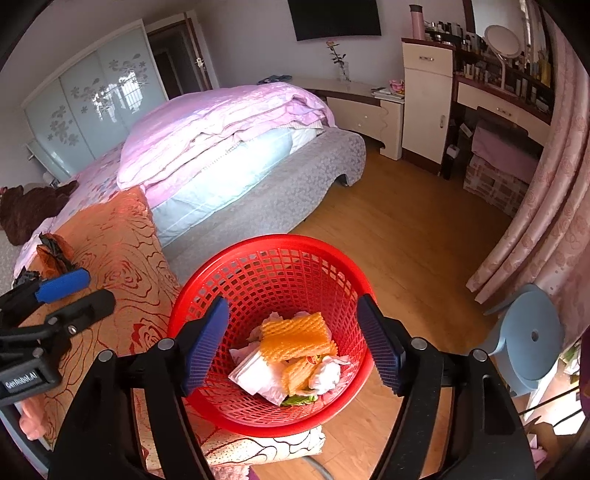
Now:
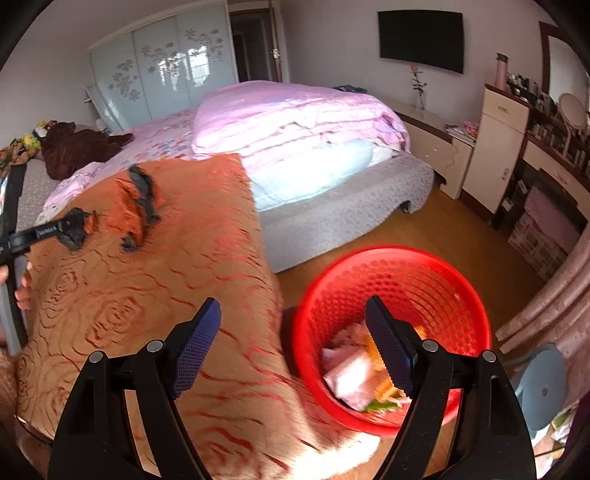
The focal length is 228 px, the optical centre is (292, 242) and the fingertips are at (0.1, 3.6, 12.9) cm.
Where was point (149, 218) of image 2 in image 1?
[69, 267]
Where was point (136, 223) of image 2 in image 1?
[57, 275]
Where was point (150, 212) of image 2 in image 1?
[68, 263]
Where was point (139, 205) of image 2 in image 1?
[59, 259]
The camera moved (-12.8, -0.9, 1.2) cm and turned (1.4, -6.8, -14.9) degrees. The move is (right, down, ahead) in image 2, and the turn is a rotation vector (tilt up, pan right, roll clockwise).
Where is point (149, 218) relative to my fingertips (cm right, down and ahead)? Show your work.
In image 1: (69, 267)
Lens distortion: too large to triangulate
Estimated depth ~ 23.1 cm
Right of the camera ~ -17.0 cm
Down from the camera ~ -2.9 cm
From the fingertips = (right, down, depth) - fingertips = (-17.0, -2.9, 23.1) - (0.1, 3.6, 12.9) = (-17.1, -6.5, 10.2) cm
Between the fingers? no
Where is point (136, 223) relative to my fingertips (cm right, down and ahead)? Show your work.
In image 1: (57, 275)
Lens distortion: too large to triangulate
Estimated depth ~ 19.6 cm
Right of the camera ~ -16.4 cm
Down from the camera ~ -2.1 cm
From the fingertips = (right, down, depth) - fingertips = (-16.4, -2.1, 19.6) - (0.1, 3.6, 12.9) = (-16.5, -5.7, 6.7) cm
Between the fingers? no
